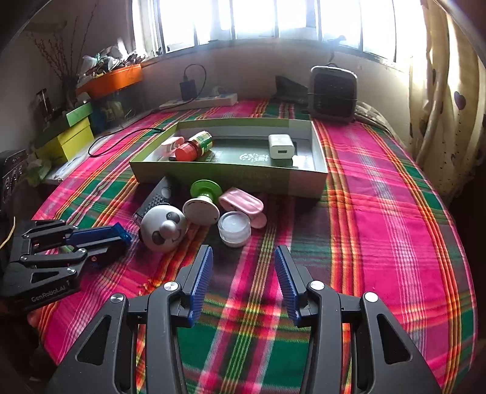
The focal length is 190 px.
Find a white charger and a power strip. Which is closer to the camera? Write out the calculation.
White charger: pixel (281, 145), depth ≈ 23.5 cm
Power strip: pixel (200, 101), depth ≈ 49.8 cm
Compare the depths: 23.5 < 49.8
Closer to the camera: white charger
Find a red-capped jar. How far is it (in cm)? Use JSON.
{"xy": [193, 146], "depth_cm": 24.2}
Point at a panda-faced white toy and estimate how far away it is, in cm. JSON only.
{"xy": [163, 228], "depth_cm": 14.8}
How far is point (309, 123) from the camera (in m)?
0.267
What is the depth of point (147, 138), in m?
0.363
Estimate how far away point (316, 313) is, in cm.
6.3
